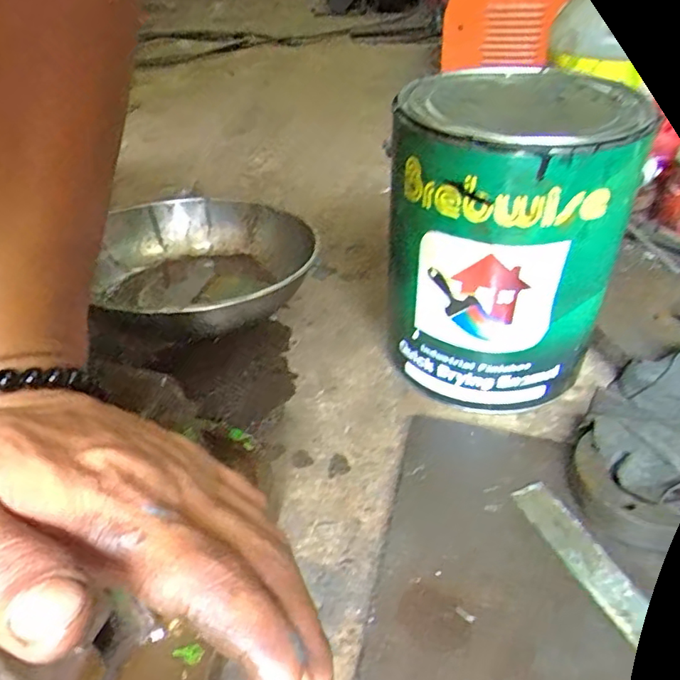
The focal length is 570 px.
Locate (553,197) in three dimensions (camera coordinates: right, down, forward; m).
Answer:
(0.120, -0.080, 0.318)

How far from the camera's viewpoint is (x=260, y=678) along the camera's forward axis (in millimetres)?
132

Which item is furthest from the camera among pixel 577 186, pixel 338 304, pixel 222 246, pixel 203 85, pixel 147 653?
pixel 203 85

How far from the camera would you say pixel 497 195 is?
325 millimetres

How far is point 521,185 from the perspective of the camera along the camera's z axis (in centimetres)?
31.9

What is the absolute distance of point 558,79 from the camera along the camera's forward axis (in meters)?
0.393

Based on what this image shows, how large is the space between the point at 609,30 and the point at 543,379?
19.10 inches

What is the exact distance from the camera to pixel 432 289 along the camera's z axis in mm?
390

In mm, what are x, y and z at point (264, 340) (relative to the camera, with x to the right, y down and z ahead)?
(-70, 0, 520)

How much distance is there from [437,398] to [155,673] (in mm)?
266

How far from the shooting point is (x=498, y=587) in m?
0.310

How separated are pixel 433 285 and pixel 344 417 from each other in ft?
0.406

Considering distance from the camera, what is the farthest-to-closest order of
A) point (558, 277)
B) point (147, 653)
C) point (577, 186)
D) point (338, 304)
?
1. point (338, 304)
2. point (558, 277)
3. point (577, 186)
4. point (147, 653)

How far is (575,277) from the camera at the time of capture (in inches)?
14.27

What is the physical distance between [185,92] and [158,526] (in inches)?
52.20

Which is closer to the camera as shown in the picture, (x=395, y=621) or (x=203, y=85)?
(x=395, y=621)

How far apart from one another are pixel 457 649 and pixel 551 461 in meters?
0.141

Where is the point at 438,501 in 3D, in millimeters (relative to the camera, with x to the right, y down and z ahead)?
(63, 103, 359)

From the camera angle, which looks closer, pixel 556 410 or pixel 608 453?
pixel 608 453

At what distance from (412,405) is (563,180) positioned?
0.665ft

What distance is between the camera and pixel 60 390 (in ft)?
0.628

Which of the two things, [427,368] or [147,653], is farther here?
[427,368]

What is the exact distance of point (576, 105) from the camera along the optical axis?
1.294 feet
